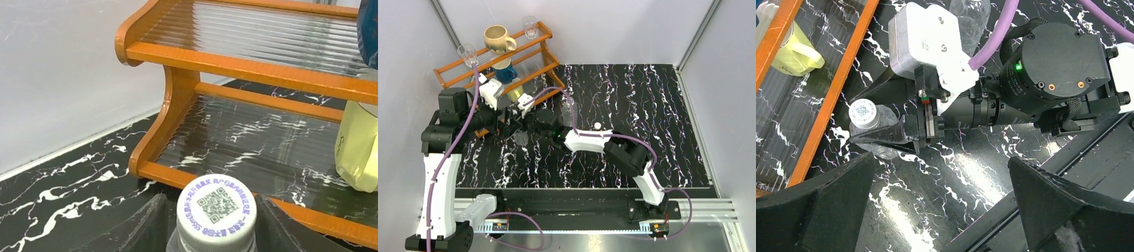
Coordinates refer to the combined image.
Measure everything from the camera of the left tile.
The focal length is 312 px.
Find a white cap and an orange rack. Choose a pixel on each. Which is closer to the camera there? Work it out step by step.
White cap: pixel (216, 212), depth ≈ 12.8 cm
Orange rack: pixel (193, 51), depth ≈ 28.5 cm
Compare the depths: 12.8 < 28.5
Closer: white cap
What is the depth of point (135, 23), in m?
0.296
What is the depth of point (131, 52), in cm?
28.9
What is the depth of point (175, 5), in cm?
34.9
